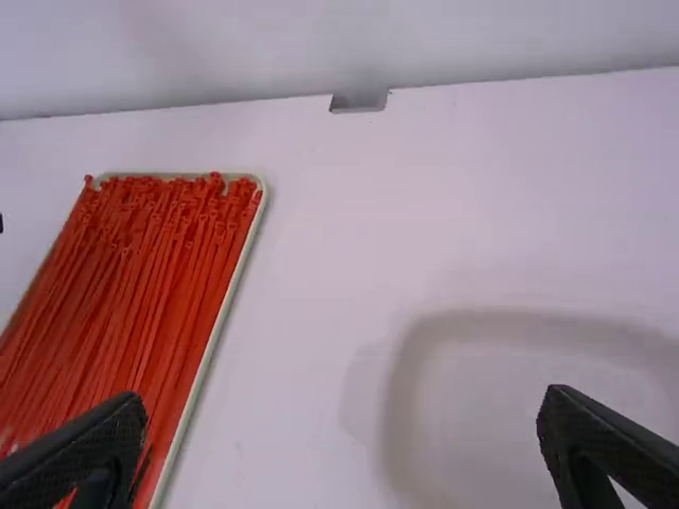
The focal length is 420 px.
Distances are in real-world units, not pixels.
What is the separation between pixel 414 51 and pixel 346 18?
0.075 metres

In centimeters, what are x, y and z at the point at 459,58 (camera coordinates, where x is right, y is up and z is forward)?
(12.0, 20.2, 41.7)

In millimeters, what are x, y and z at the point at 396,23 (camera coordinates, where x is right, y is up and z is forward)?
(54, 228, 400)

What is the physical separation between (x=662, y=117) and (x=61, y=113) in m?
0.798

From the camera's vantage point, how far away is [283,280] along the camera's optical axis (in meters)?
0.377

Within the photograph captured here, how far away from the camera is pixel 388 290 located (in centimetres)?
34.4

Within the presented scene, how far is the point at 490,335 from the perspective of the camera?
0.300 meters

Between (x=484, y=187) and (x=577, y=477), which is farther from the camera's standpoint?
(x=484, y=187)

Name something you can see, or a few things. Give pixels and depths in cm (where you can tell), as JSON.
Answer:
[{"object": "cable ties", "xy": [128, 276]}, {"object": "dish", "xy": [499, 403], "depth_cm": 27.8}]

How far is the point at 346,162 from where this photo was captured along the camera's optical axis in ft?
1.381

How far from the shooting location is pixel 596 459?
75mm

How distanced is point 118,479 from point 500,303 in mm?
281

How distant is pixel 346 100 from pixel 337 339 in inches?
11.02

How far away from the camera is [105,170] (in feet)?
1.763

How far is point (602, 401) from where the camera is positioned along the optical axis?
0.859ft

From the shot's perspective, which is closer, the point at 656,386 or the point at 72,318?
the point at 656,386

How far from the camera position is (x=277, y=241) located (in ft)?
1.313

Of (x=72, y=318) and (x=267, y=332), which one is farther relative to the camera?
(x=72, y=318)
